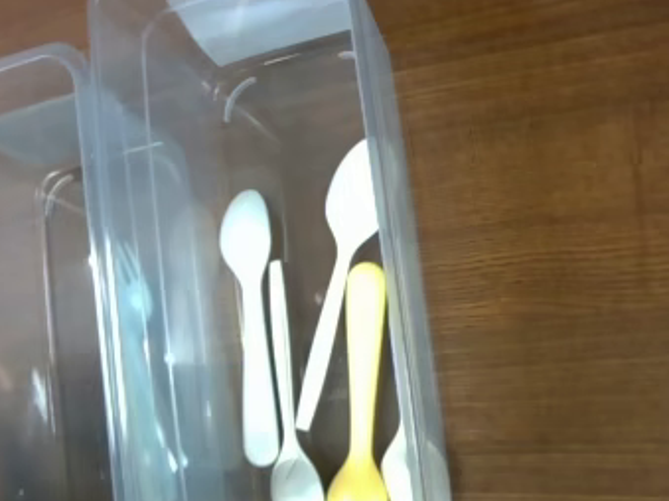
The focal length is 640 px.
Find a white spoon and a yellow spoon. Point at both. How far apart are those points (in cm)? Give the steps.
White spoon: pixel (245, 221), depth ≈ 37.4 cm
Yellow spoon: pixel (356, 494), depth ≈ 34.0 cm
Difference in the image plane ≈ 16.4 cm
Depth difference = 37.4 − 34.0 = 3.4 cm
Total distance = √(difference in the image plane² + depth difference²) = √(16.4² + 3.4²) = 16.7 cm
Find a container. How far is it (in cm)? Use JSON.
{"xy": [66, 446], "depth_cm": 40.4}
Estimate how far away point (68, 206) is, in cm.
41.6
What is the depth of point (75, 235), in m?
0.414
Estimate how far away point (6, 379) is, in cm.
42.0
